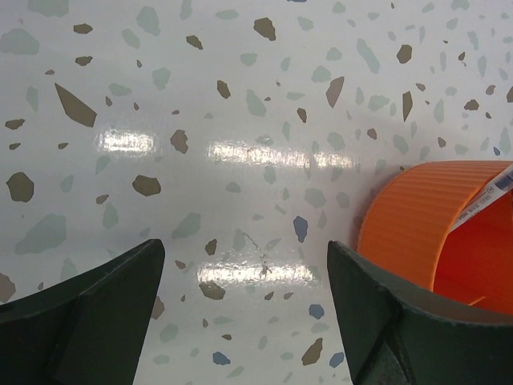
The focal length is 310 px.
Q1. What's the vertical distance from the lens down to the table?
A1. 23.1 cm.

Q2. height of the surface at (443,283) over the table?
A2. 7.1 cm.

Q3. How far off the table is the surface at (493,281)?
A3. 9.9 cm.

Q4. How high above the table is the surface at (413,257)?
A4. 8.3 cm.

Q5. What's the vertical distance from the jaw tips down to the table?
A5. 8.9 cm.

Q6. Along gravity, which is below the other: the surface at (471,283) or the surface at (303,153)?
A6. The surface at (303,153).

